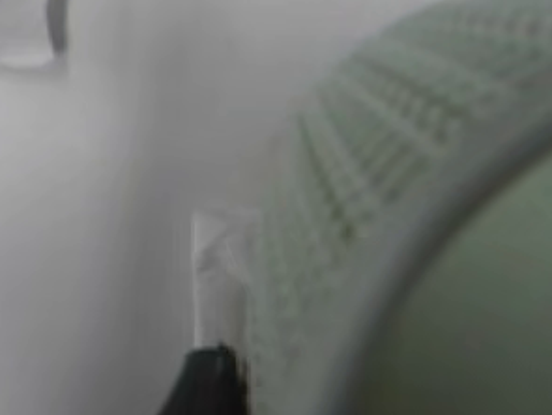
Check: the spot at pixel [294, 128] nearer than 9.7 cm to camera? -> Nope.
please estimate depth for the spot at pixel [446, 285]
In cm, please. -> 15.4
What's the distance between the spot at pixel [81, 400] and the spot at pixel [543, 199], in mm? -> 107
